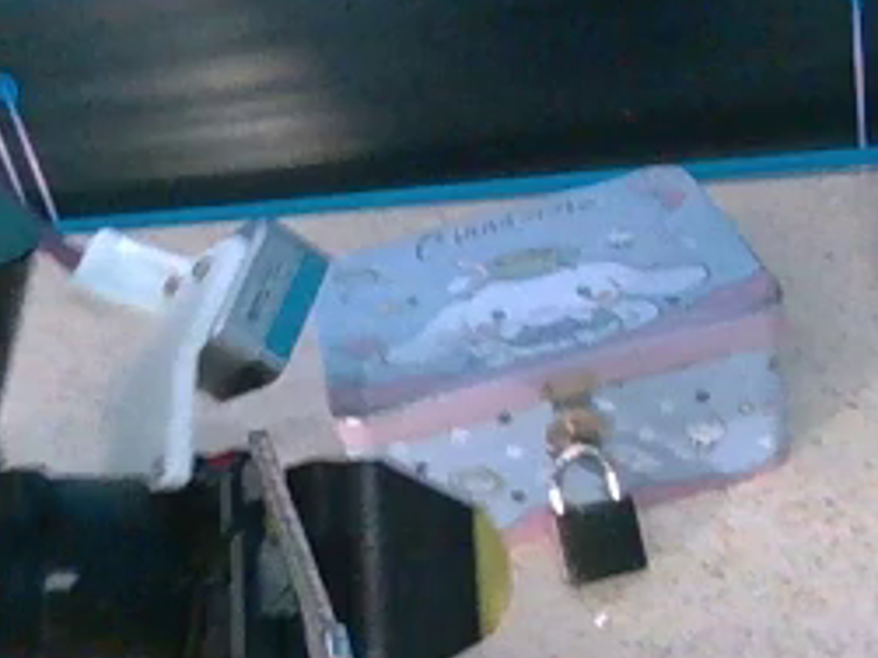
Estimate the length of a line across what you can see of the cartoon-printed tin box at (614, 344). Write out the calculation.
Physical size ≈ 16.9 cm
Edge pixels: (337, 421), (779, 300)
Size in pixels = √((779 − 337)² + (421 − 300)²) = 458 px
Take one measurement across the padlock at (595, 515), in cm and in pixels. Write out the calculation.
Physical size ≈ 5.0 cm
Edge pixels: (579, 441), (608, 575)
Size in pixels = √((608 − 579)² + (575 − 441)²) = 137 px
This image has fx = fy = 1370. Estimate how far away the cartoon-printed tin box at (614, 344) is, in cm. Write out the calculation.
Distance from the camera = focal length × physical size / size in pixels = 1370 × 16.9 / 458 = 50.6 cm
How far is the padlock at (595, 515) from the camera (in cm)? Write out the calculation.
Distance from the camera = focal length × physical size / size in pixels = 1370 × 5.0 / 137 = 50.0 cm
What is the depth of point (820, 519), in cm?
51.7
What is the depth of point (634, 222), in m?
0.572
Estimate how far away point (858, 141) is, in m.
0.744
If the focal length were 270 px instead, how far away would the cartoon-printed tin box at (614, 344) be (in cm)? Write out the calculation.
Distance from the camera = focal length × physical size / size in pixels = 270 × 16.9 / 458 = 10.0 cm
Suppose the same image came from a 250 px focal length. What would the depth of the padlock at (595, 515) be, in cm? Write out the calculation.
Distance from the camera = focal length × physical size / size in pixels = 250 × 5.0 / 137 = 9.1 cm
